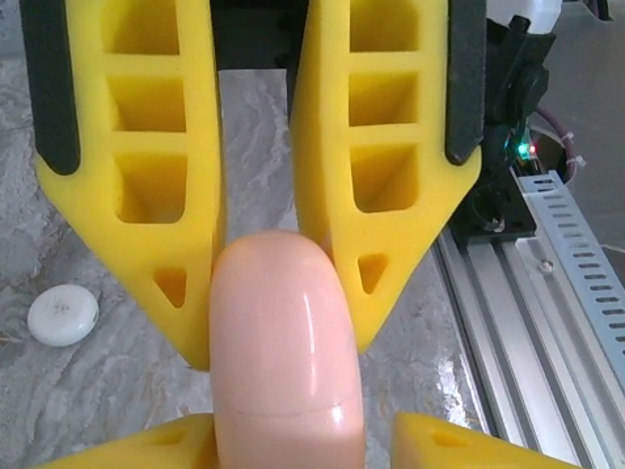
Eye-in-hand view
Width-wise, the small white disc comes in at 5.0 centimeters.
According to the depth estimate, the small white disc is 37.2 centimeters from the camera.
